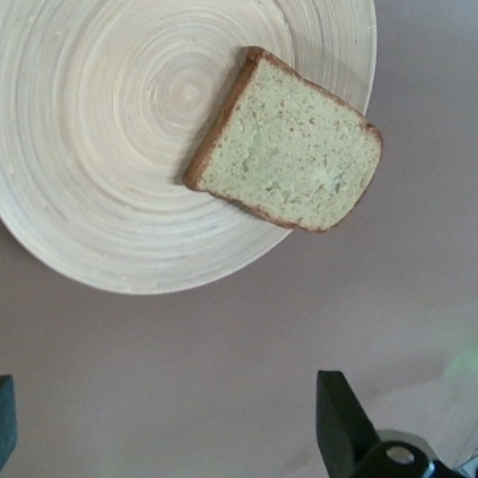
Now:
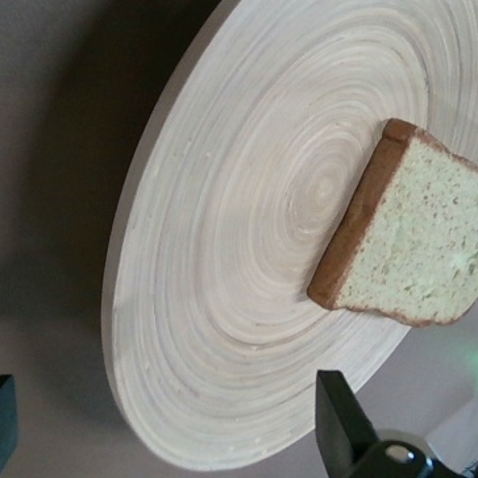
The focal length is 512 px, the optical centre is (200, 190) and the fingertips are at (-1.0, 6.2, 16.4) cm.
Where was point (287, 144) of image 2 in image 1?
[143, 46]
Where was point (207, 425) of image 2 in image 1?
[72, 245]
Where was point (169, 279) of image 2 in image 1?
[32, 117]
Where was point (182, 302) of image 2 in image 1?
[49, 141]
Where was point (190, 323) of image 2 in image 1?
[58, 161]
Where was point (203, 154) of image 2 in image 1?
[52, 31]
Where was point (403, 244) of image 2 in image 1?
[261, 149]
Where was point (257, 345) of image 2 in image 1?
[130, 206]
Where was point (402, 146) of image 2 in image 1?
[252, 65]
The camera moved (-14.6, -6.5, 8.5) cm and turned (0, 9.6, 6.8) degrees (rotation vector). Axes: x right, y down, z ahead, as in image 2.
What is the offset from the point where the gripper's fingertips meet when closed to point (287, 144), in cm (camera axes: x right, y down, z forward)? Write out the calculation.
In image 1: (143, 46)
Lens distortion: small
With the camera's turn undone = (143, 46) rotated by (0, -9.6, -6.8) degrees = (36, 54)
Disparity in x = 36 − 287 = -251 px
Pixels from centre = 36 − 200 = -164 px
Depth = (focal length × move right − pixels from centre × move ahead) / disparity = (512 × (-14.6) − (-164) × 8.5) / (-251) = (-7475.2 − (-1394)) / (-251) = -6081.2 / (-251) = 24.2 cm
Right of the camera = (x − centre x) × depth / focal length = (287 − 200) × 24.2 / 512 = 4.1 cm
Down from the camera = (y − centre y) × depth / focal length = (144 − 190) × 24.2 / 512 = -2.2 cm
Offset = (right, down, depth) − fingertips = (4.1, -2.2, 24.2) − (-1.0, 6.2, 16.4) = (5.1, -8.4, 7.8) cm
Would closing now pinch that exact spot? no
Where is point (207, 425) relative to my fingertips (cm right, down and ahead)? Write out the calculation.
In image 1: (72, 245)
Lens distortion: small
With the camera's turn undone = (72, 245) rotated by (0, -9.6, -6.8) degrees = (-16, 269)
Disparity in x = -16 − 207 = -223 px
Pixels from centre = -16 − 200 = -216 px
Depth = (focal length × move right − pixels from centre × move ahead) / disparity = (512 × (-14.6) − (-216) × 8.5) / (-223) = (-7475.2 − (-1836)) / (-223) = -5639.2 / (-223) = 25.3 cm
Right of the camera = (x − centre x) × depth / focal length = (207 − 200) × 25.3 / 512 = 0.3 cm
Down from the camera = (y − centre y) × depth / focal length = (425 − 190) × 25.3 / 512 = 11.6 cm
Offset = (right, down, depth) − fingertips = (0.3, 11.6, 25.3) − (-1.0, 6.2, 16.4) = (1.3, 5.4, 8.9) cm
Would closing now pinch that exact spot? no
